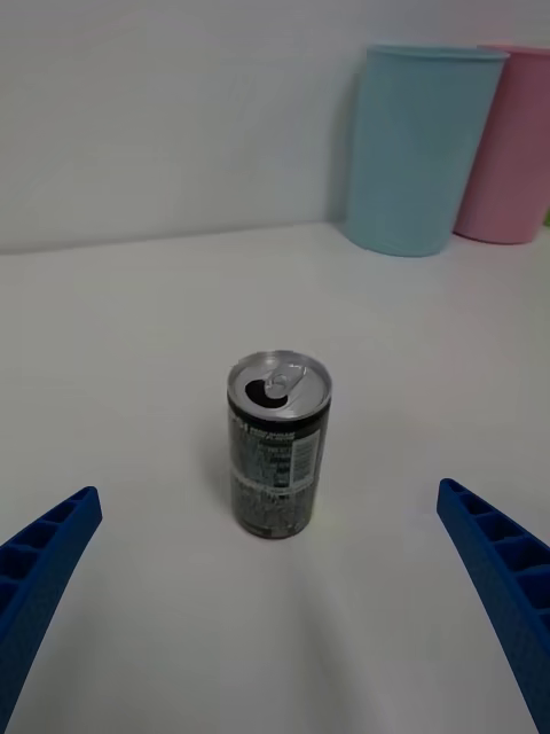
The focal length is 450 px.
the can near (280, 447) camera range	22cm
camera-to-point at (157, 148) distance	56cm
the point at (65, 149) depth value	53cm
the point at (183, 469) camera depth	31cm
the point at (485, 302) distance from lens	51cm
